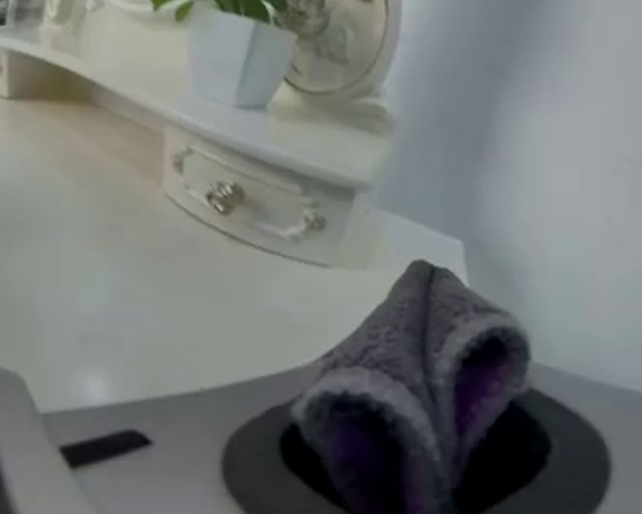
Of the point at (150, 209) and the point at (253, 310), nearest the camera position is the point at (253, 310).
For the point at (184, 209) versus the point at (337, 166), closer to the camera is the point at (337, 166).
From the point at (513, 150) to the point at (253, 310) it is 41.0 cm.
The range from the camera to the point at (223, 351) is 17.5 cm.
